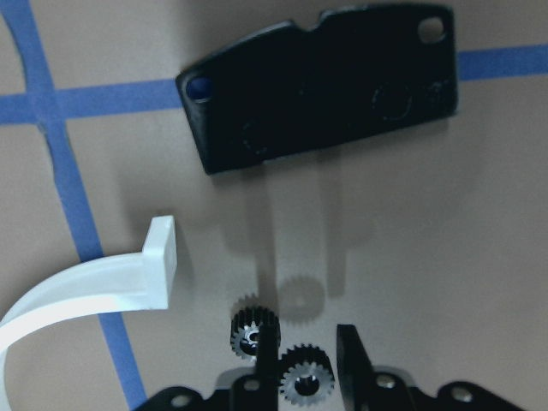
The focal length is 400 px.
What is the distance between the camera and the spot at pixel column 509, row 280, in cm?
The distance from the camera to the spot at pixel column 509, row 280 is 17.7 centimeters.
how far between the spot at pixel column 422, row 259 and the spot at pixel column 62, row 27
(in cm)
The spot at pixel column 422, row 259 and the spot at pixel column 62, row 27 sit about 15.9 centimeters from each other.
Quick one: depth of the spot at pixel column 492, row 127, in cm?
Relative to the camera, the spot at pixel column 492, row 127 sits at a depth of 14.8 centimeters.
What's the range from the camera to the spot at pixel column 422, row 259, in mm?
Measured from the camera, the spot at pixel column 422, row 259 is 170 millimeters away.
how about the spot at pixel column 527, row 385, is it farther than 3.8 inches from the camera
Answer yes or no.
yes
